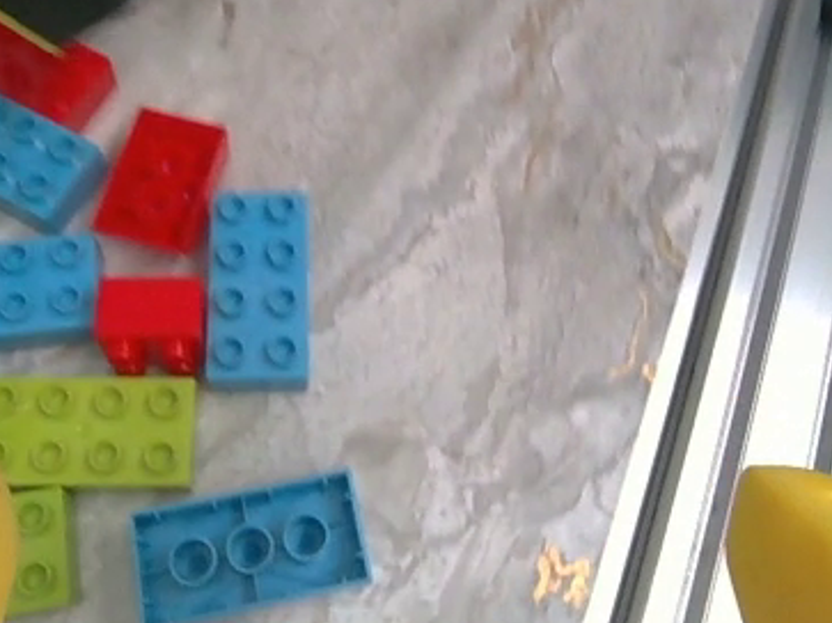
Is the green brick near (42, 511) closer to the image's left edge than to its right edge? Yes.
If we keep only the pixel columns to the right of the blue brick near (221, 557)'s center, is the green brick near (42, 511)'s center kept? No.
